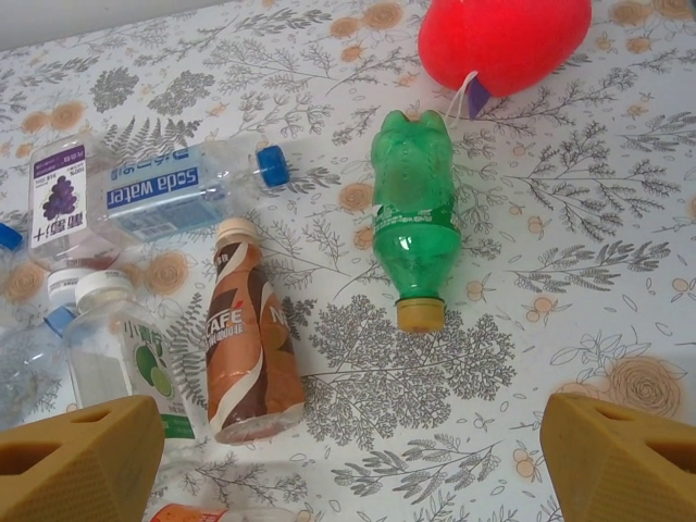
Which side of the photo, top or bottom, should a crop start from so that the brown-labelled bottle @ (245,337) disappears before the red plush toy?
bottom

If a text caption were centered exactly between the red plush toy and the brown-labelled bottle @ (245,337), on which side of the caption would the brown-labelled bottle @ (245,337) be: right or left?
left

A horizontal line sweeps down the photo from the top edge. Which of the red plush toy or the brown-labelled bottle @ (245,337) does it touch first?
the red plush toy

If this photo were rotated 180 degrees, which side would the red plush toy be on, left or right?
left

